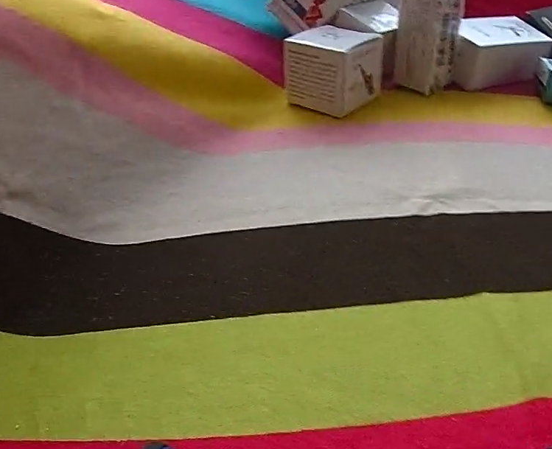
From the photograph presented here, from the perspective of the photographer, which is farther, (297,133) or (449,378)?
(297,133)

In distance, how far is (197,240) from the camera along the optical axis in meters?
0.173

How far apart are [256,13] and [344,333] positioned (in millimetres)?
236

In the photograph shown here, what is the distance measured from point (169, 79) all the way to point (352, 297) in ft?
0.470

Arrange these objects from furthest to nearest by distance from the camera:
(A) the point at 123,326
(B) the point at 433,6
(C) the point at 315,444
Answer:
1. (B) the point at 433,6
2. (A) the point at 123,326
3. (C) the point at 315,444

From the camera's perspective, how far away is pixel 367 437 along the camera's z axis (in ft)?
0.346

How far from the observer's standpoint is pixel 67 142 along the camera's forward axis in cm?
17.6

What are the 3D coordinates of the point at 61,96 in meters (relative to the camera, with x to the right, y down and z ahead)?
(-0.092, -0.057, 0.175)

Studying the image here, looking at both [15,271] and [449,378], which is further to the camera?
[15,271]

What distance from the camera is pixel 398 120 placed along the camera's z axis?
0.230 metres

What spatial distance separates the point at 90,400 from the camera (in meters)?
0.125

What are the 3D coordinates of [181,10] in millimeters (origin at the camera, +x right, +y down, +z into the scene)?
(-58, -125, 241)

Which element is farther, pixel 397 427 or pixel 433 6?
pixel 433 6

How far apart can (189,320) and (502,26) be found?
274 millimetres

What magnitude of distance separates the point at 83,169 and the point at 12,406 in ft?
0.320

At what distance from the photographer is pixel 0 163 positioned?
6.08 inches

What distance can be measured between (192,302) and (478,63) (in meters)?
0.213

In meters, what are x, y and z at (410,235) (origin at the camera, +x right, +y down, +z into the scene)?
(0.049, 0.003, 0.161)

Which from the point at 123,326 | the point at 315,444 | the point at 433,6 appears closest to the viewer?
the point at 315,444

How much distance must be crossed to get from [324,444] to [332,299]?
0.161ft

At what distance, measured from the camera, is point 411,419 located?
0.107 metres

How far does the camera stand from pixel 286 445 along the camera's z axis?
10.7 centimetres

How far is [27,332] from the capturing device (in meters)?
0.146
